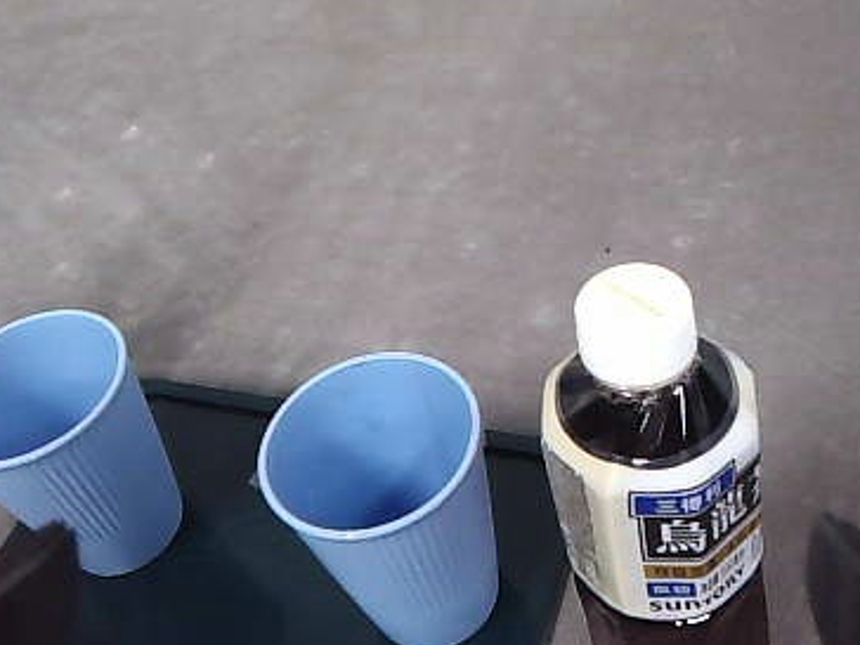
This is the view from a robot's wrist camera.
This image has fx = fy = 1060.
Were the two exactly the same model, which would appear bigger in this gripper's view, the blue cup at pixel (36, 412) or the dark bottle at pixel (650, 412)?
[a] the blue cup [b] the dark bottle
[b] the dark bottle
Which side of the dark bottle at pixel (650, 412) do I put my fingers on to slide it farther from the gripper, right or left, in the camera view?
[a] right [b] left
[b] left
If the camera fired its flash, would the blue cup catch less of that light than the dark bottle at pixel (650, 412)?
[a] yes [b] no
[a] yes
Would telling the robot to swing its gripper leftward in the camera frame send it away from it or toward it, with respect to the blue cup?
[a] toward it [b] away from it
[a] toward it
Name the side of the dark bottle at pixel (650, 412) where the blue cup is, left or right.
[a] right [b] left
[b] left
